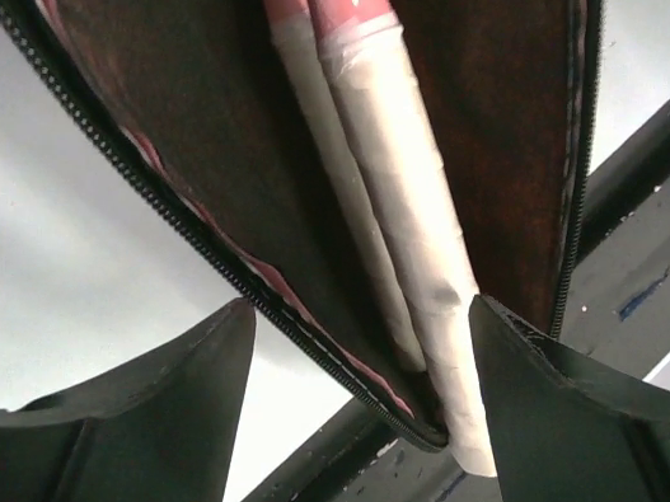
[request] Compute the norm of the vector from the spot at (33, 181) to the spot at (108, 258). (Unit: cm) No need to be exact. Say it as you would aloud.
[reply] four centimetres
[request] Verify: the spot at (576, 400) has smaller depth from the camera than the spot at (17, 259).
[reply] yes
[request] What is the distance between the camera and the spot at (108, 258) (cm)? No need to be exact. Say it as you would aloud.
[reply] twenty-two centimetres
